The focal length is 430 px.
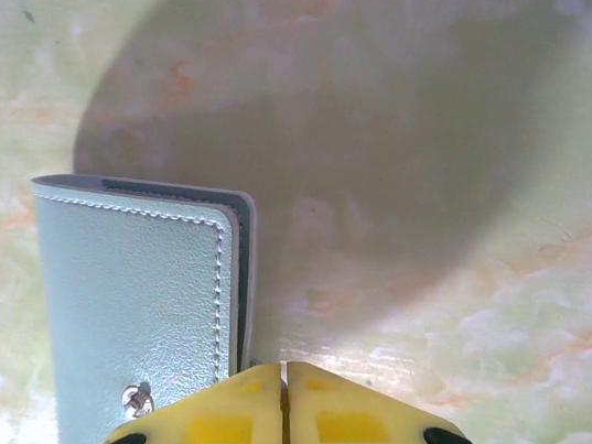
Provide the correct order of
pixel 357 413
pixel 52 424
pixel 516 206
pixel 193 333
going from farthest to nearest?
pixel 52 424 > pixel 516 206 > pixel 193 333 > pixel 357 413

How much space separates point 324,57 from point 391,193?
43mm

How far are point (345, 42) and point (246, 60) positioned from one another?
0.093 ft

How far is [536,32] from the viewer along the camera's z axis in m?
0.11

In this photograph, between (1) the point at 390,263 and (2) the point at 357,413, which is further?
(1) the point at 390,263

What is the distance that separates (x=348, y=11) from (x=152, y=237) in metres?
0.08

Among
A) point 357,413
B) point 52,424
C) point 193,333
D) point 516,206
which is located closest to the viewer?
point 357,413

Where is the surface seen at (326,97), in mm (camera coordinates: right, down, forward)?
(9, -36, 122)

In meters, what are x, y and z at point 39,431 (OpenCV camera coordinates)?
(-0.096, 0.079, 0.156)

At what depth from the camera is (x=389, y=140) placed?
0.12 meters

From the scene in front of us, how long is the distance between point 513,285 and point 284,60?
0.309 feet

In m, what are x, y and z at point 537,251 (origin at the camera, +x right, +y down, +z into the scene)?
(0.070, 0.009, 0.127)

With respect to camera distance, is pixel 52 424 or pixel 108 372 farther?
pixel 52 424

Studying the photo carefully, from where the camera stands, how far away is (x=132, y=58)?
0.407ft

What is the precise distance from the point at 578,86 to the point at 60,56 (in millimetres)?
148

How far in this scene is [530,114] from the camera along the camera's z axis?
0.391ft

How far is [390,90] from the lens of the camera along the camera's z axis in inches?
4.75

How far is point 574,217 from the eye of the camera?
124 mm

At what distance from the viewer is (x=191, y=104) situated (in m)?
0.13

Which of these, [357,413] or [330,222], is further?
[330,222]

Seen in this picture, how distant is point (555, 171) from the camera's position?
12.2 cm

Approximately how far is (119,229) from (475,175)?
97 millimetres

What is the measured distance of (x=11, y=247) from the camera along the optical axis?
0.14 metres
